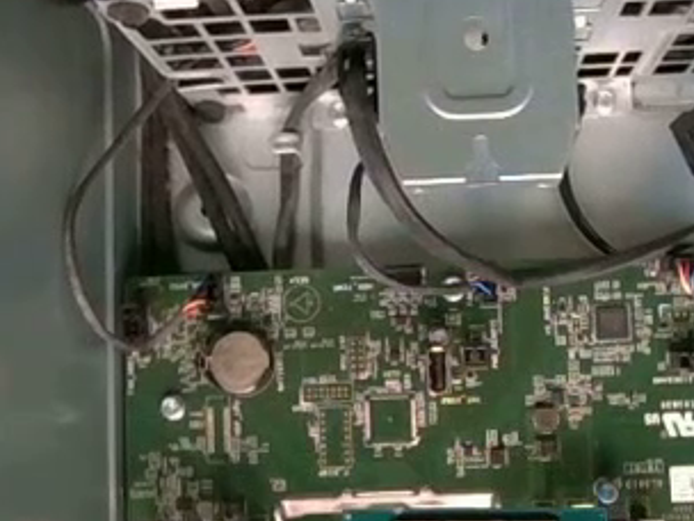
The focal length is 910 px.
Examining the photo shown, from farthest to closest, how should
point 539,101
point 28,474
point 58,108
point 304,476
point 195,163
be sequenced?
point 195,163 > point 304,476 > point 58,108 > point 28,474 > point 539,101

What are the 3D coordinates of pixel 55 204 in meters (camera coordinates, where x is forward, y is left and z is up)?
(0.268, 0.084, 0.016)

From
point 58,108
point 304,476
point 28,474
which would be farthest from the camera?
point 304,476

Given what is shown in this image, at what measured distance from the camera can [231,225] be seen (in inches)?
12.60

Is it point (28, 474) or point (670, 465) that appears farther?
point (670, 465)

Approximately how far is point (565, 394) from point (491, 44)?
12.2 centimetres

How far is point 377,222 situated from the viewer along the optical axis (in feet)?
1.04

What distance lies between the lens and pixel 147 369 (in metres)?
0.31

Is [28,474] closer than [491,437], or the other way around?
[28,474]

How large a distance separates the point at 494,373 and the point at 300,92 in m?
0.12

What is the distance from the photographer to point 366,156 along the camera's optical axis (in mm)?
232

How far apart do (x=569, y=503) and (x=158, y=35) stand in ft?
0.62

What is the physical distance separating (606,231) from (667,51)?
2.46 inches

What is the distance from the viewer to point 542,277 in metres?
0.28

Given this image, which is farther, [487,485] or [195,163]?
[195,163]

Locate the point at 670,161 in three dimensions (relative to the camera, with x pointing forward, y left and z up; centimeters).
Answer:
(30.7, -11.2, 3.5)

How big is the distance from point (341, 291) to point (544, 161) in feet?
0.34

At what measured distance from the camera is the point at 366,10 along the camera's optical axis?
0.24 m

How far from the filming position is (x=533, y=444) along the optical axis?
0.29m

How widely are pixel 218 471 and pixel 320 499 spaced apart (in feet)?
0.12

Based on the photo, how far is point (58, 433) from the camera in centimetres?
26.1

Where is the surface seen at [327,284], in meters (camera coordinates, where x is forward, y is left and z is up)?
(0.303, 0.006, -0.008)

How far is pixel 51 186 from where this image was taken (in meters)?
0.27
